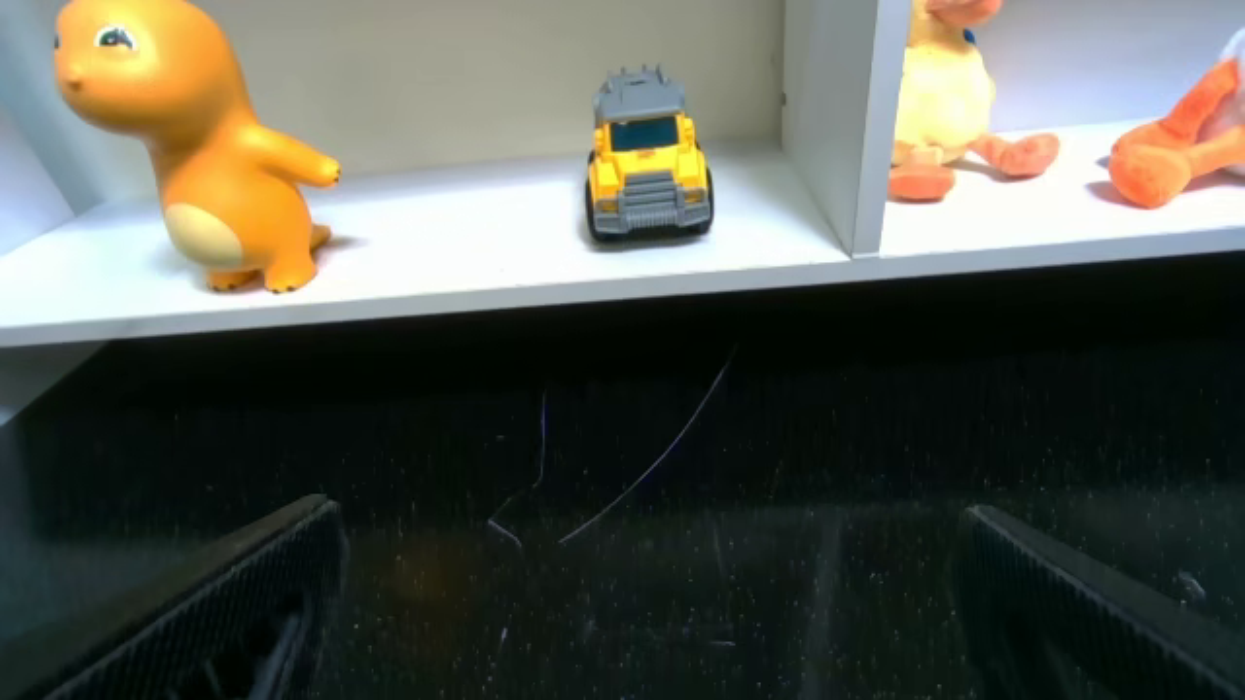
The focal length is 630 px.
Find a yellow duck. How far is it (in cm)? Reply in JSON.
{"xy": [948, 86], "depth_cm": 33.3}
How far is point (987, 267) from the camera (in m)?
0.291
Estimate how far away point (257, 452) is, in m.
0.369
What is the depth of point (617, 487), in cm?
31.8
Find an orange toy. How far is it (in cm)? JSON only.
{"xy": [148, 74], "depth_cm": 25.5}
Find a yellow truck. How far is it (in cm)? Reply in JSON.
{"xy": [650, 177], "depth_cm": 29.6}
